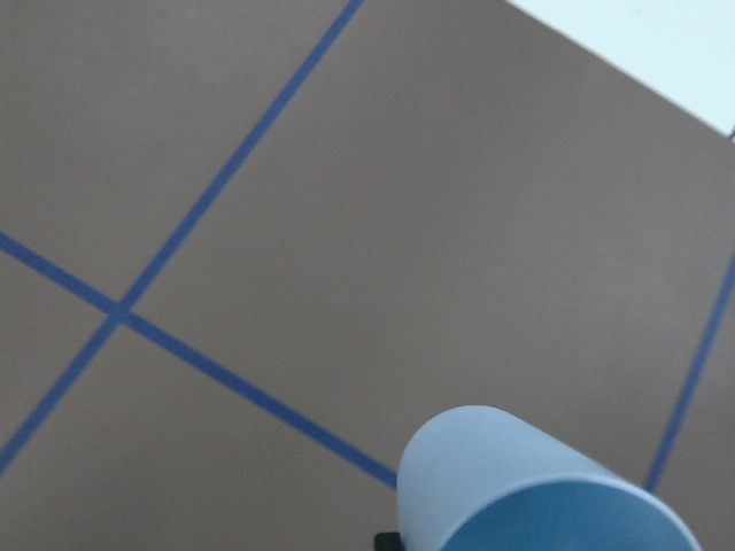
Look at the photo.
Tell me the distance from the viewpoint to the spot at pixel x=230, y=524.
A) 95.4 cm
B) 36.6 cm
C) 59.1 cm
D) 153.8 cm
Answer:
B) 36.6 cm
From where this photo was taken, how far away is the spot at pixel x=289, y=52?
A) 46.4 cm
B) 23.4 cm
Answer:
A) 46.4 cm
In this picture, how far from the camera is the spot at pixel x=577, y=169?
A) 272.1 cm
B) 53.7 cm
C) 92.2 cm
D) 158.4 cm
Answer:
B) 53.7 cm
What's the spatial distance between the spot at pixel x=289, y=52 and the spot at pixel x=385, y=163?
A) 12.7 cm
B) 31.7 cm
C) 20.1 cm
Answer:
A) 12.7 cm
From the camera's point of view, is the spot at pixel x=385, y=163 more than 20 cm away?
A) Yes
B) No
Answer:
A) Yes
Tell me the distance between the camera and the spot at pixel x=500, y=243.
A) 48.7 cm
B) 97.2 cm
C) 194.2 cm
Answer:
A) 48.7 cm
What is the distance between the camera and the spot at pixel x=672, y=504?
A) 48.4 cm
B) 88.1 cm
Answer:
A) 48.4 cm
